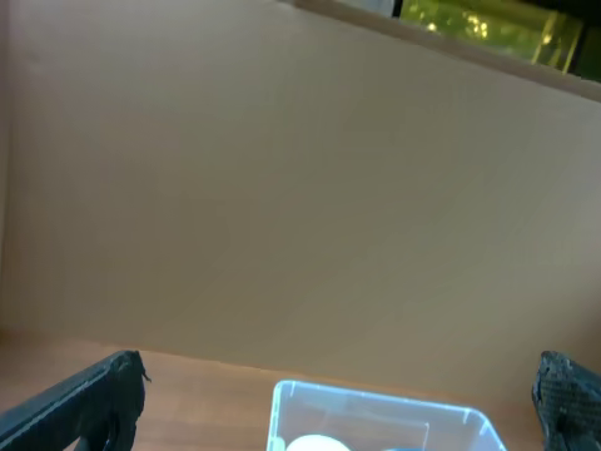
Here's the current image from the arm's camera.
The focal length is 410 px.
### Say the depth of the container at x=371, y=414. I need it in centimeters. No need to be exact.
70cm

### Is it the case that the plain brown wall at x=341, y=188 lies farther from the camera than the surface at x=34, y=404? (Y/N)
Y

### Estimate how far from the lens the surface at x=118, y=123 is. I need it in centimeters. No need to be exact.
77cm

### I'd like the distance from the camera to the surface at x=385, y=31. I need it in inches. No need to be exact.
28in

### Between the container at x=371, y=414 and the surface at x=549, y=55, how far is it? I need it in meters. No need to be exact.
2.47m

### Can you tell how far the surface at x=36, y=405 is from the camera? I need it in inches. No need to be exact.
3in

